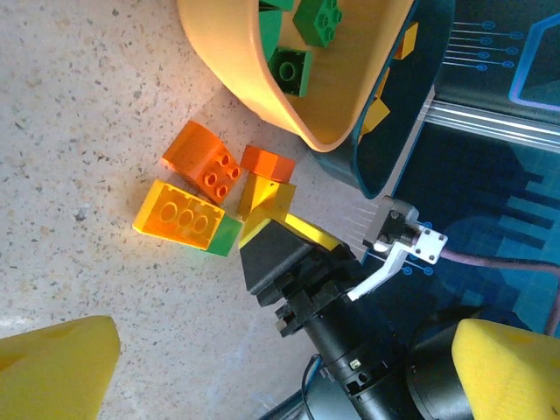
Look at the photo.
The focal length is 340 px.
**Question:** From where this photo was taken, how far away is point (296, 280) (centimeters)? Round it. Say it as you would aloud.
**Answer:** twenty-four centimetres

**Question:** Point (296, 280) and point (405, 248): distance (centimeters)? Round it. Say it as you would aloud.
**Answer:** eight centimetres

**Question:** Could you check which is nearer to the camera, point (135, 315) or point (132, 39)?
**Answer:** point (132, 39)

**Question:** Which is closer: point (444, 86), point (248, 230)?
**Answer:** point (248, 230)

